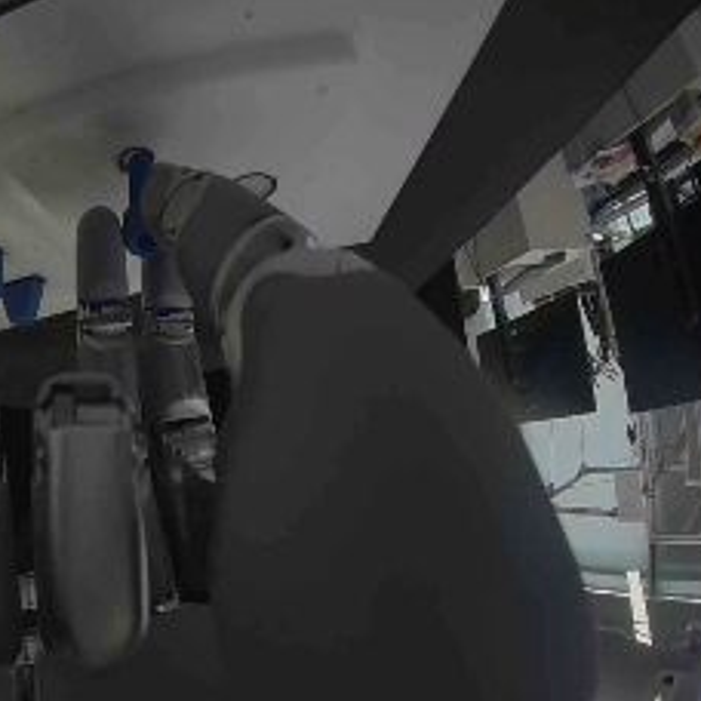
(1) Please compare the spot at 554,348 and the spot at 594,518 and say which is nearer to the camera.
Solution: spot at 554,348
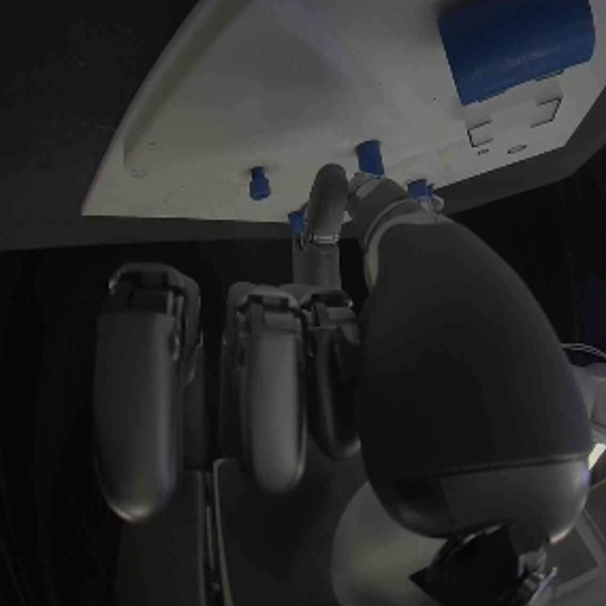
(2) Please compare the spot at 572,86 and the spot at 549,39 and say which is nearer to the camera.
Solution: spot at 549,39
